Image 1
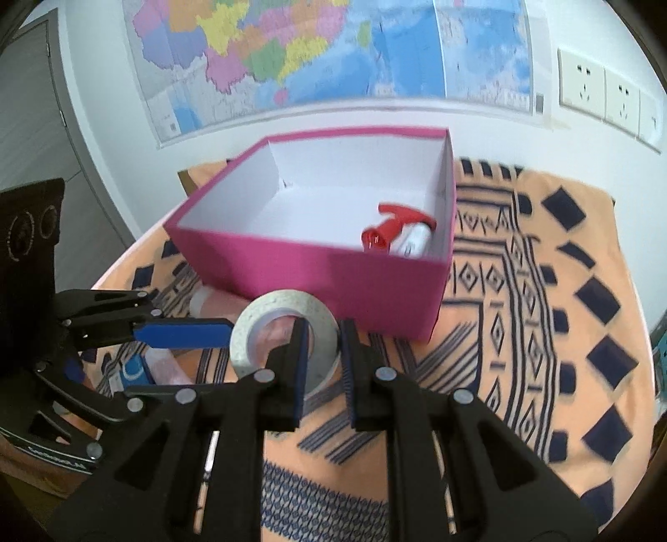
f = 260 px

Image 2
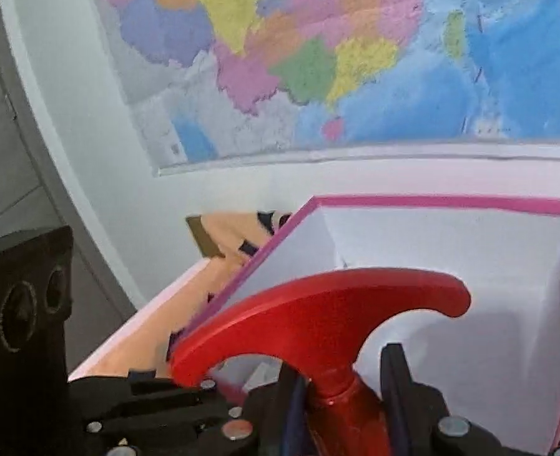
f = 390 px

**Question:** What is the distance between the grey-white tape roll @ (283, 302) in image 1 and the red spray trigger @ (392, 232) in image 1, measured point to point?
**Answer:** 18.9 centimeters

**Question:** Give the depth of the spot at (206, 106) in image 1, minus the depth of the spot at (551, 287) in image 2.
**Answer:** 15.7 centimeters

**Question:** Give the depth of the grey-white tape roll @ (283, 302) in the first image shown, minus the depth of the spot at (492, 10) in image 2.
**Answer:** -11.9 centimeters

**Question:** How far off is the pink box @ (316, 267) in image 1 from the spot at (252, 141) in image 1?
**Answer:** 41.6 centimeters

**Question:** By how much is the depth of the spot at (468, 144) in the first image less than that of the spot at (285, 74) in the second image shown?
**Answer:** 14.1 centimeters

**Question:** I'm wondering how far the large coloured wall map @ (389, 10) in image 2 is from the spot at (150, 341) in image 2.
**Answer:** 50.9 centimeters

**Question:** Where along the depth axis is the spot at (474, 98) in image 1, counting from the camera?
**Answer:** 25.2 centimeters

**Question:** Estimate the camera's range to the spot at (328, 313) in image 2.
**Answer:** 9.1 centimeters

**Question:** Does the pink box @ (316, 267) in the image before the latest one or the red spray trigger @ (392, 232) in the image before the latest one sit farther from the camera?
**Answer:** The red spray trigger

